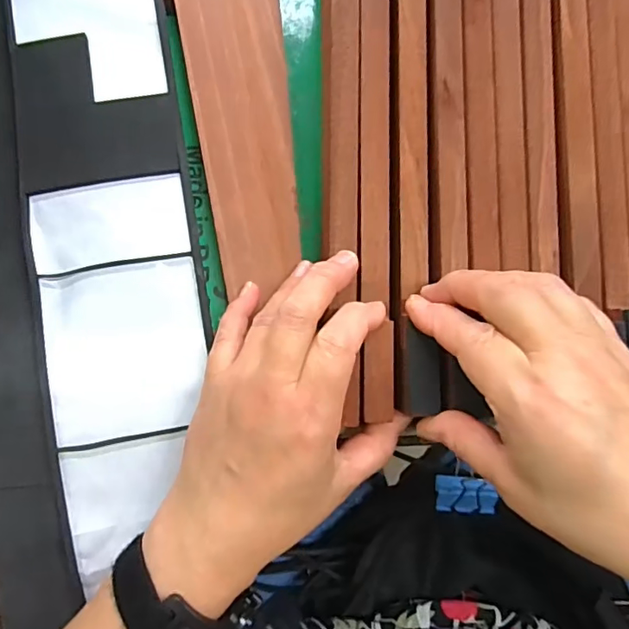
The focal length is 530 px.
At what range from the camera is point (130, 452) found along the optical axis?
0.956 ft

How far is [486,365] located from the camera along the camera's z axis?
227 millimetres

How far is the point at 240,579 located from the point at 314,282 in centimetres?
14.5

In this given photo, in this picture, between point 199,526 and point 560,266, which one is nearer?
point 199,526

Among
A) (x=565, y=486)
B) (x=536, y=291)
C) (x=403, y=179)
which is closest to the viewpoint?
(x=565, y=486)

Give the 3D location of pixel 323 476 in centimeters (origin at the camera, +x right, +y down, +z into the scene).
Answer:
(0.4, 7.5, 24.7)

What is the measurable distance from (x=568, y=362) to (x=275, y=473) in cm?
13.0

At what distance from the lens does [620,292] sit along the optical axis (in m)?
0.299

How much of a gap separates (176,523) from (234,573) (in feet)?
0.117

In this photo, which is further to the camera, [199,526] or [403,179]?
[403,179]

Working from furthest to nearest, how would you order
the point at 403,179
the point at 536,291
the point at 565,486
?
the point at 403,179 → the point at 536,291 → the point at 565,486

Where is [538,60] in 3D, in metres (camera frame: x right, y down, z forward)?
(0.122, -0.139, 0.298)

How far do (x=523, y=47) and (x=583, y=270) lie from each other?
0.126m

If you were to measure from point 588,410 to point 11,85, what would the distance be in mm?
350

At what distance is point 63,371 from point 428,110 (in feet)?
0.820

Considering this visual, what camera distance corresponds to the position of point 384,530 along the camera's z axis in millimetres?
367

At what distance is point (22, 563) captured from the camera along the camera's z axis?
28.5 cm

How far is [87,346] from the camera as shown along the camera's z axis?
29.5 centimetres

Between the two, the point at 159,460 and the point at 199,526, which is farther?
the point at 159,460

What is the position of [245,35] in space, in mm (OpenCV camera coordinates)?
(-44, -175, 329)

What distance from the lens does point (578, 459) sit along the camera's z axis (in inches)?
7.88

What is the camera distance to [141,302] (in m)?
0.302

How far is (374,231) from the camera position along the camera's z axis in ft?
0.944
